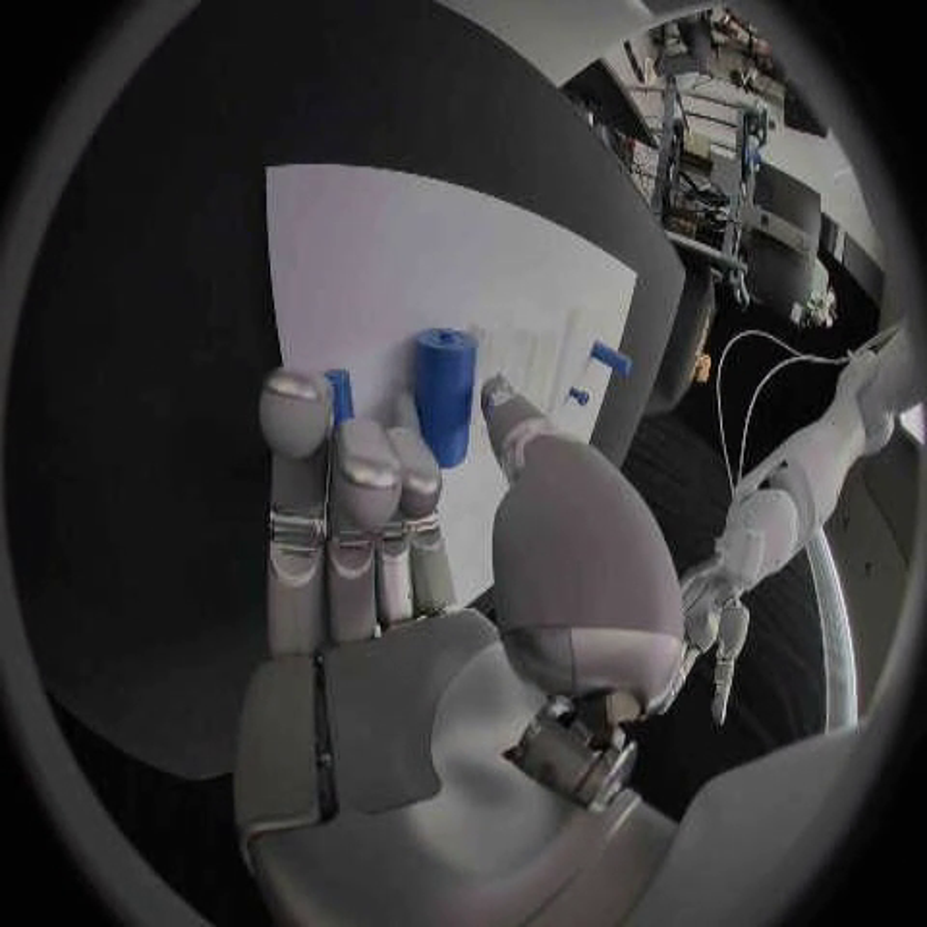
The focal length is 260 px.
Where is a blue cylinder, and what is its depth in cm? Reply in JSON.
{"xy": [445, 358], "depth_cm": 11.8}
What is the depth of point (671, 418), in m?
2.049
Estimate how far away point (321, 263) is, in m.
0.092
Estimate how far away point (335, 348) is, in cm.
11.3
